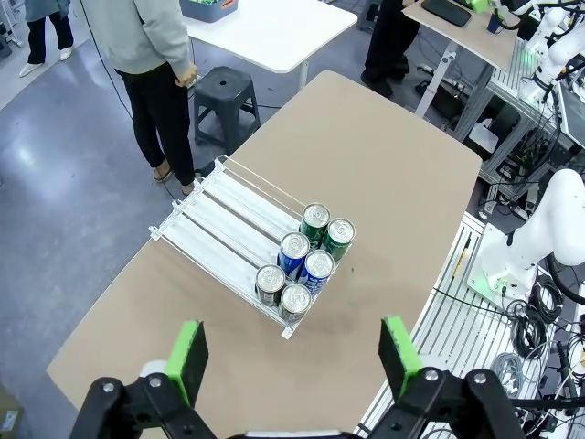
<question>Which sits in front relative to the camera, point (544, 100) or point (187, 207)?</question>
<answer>point (187, 207)</answer>
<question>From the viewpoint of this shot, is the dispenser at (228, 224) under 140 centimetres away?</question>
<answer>yes</answer>
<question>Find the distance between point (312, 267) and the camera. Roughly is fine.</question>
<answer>56 centimetres</answer>
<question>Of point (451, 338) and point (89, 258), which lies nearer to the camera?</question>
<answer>point (451, 338)</answer>
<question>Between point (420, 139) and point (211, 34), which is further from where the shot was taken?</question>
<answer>point (211, 34)</answer>
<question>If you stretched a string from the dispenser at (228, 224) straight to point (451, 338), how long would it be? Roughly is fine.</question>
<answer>66 centimetres</answer>
